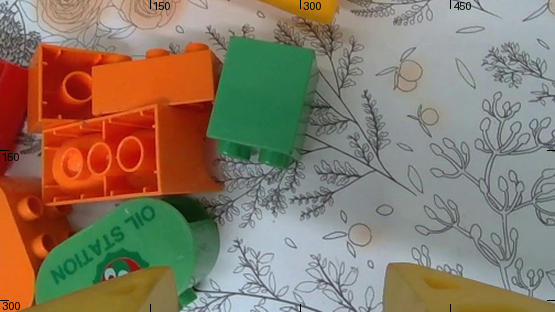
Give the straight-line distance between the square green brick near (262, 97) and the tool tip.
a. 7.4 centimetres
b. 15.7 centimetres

a. 7.4 centimetres

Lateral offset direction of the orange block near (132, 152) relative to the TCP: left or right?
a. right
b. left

b. left

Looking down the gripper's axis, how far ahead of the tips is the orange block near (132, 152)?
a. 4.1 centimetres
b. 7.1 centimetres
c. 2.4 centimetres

b. 7.1 centimetres

